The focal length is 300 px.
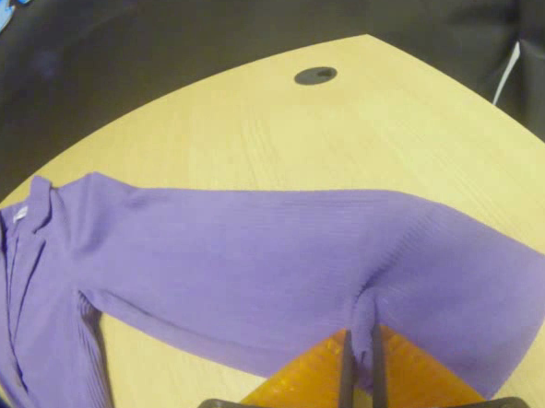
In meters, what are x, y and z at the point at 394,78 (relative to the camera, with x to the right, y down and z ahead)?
(0.126, -0.161, 0.281)

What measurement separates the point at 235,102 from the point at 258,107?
0.046m

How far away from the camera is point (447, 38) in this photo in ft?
1.275

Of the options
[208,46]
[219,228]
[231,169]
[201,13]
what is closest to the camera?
[219,228]

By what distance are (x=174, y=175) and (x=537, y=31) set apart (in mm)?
565

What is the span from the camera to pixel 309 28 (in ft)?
1.398

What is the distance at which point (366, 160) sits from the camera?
20.7cm

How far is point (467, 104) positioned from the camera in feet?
0.722

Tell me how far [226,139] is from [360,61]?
0.219 m

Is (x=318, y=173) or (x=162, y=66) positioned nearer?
(x=318, y=173)

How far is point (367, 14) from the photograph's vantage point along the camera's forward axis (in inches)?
15.82

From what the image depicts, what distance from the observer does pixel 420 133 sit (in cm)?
21.1

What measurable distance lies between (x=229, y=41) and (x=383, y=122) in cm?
34.8

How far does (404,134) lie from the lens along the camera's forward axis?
0.214 metres

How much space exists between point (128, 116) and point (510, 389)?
599 mm

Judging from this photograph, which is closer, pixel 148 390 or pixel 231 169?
pixel 148 390

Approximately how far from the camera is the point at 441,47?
410 mm

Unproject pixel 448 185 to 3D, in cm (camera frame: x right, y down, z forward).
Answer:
(11.6, -1.5, 17.1)

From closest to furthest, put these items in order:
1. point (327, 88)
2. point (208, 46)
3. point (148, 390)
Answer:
point (148, 390) → point (327, 88) → point (208, 46)

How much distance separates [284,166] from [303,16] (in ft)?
1.216

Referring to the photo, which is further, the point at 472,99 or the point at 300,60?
the point at 300,60

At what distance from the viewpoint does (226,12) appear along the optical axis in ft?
1.244

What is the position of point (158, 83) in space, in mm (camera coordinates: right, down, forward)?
(-220, -235, 462)
